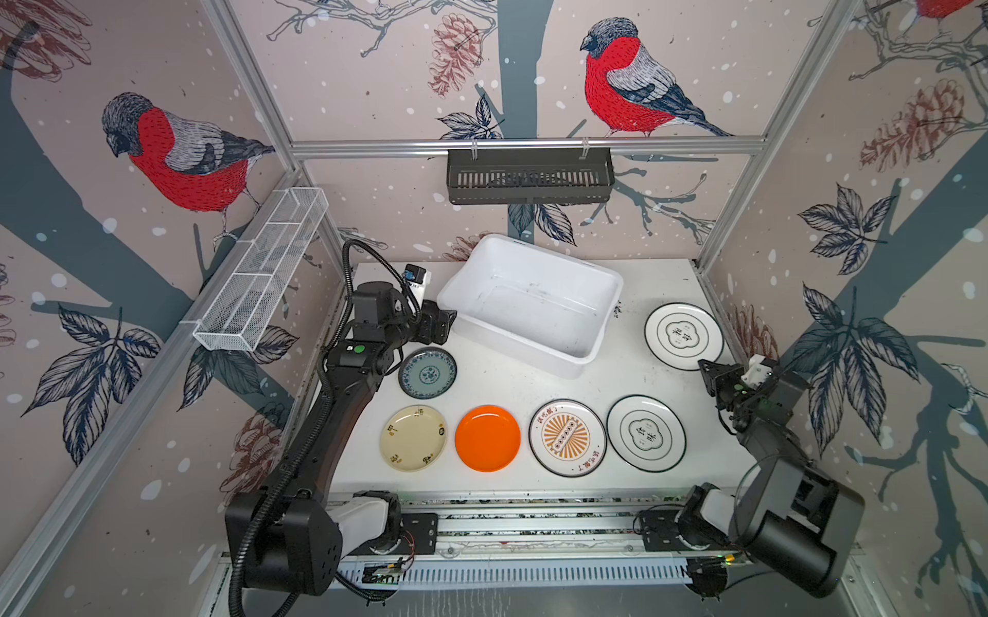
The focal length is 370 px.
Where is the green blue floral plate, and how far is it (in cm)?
(427, 373), 98.5 cm
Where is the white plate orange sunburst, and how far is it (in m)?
(566, 437), 0.868 m
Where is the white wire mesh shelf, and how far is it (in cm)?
(272, 242), 85.4 cm
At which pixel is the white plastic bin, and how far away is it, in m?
(545, 307), 1.128 m
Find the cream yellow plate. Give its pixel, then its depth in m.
(414, 435), 0.876 m
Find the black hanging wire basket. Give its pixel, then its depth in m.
(513, 176), 1.071 m
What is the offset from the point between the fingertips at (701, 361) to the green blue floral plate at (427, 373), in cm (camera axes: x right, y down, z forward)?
-66.4, 4.9, 10.9
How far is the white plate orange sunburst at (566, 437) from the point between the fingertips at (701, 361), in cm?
36.1
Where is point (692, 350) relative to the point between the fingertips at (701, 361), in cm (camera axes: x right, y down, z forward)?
-1.0, -2.4, 1.8
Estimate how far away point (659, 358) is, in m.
0.883
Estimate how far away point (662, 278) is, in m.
1.204
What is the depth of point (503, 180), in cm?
107.7
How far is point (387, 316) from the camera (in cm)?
62.0
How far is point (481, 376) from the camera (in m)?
0.978
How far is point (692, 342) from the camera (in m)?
0.905
